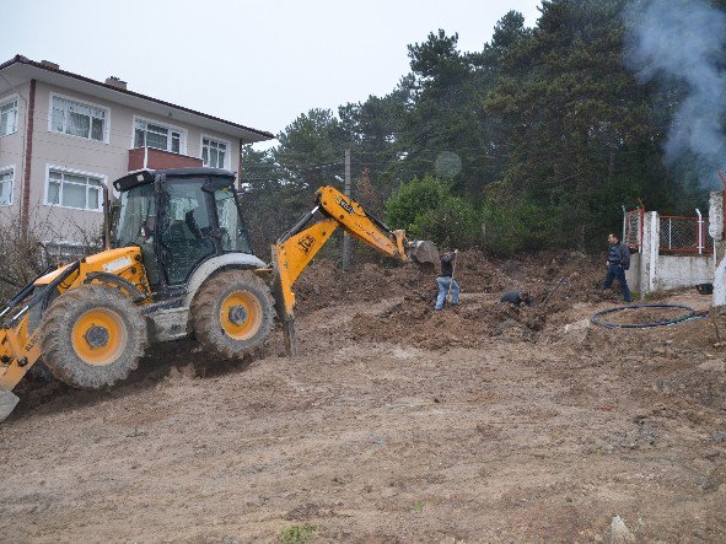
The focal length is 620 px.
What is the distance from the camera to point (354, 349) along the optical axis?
10.6 m

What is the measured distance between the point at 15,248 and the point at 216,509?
9.50 meters

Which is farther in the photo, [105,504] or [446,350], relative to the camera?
[446,350]

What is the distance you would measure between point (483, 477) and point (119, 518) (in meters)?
2.73

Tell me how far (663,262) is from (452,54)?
83.7 feet

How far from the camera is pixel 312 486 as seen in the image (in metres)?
4.83

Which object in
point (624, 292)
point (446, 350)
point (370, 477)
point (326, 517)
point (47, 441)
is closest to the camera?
point (326, 517)

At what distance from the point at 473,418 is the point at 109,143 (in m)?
20.7

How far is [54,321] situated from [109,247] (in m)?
2.29

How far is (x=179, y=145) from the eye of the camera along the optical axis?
2548 centimetres

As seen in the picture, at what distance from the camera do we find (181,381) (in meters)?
8.52

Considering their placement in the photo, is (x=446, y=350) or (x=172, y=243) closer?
(x=172, y=243)

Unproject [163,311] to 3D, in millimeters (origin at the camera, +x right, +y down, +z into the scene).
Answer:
(-2743, 542, 8441)

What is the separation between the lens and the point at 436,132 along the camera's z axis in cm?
3506

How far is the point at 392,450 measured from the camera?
551cm

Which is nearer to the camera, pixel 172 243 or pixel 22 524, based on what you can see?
pixel 22 524

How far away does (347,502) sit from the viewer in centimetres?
444

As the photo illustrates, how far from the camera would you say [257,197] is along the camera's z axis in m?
46.9

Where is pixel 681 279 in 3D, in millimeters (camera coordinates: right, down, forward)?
(7724, 179, 15119)

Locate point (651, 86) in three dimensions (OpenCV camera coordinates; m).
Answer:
(10.99, -7.07, 23.70)

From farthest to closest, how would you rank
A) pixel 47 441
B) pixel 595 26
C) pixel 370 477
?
1. pixel 595 26
2. pixel 47 441
3. pixel 370 477

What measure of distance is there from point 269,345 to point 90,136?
52.3 ft

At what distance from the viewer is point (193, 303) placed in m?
8.66
